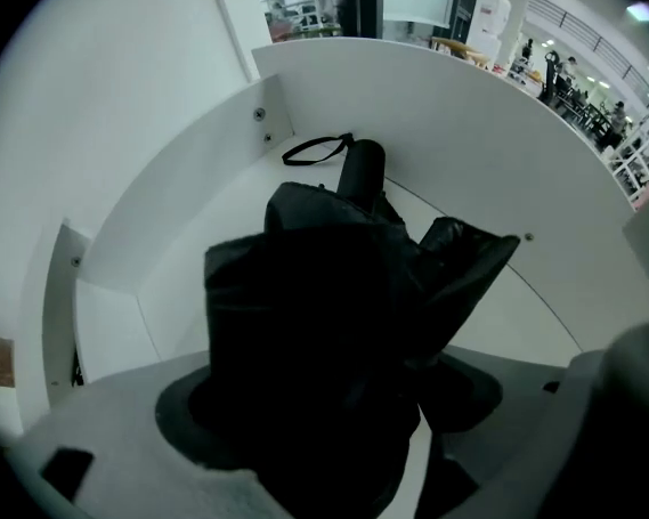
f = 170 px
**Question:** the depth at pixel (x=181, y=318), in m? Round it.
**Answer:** 0.38 m.

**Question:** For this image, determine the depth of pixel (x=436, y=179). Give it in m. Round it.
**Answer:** 0.36 m.

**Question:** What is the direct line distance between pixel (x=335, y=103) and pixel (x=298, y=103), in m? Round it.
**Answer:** 0.15 m.

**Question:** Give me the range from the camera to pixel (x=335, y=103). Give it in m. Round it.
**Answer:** 0.36 m.

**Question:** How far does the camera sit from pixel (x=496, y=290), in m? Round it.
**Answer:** 0.31 m.

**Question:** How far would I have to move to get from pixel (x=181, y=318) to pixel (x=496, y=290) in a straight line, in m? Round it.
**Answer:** 0.82 m.

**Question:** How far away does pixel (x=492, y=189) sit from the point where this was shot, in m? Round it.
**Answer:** 0.27 m.

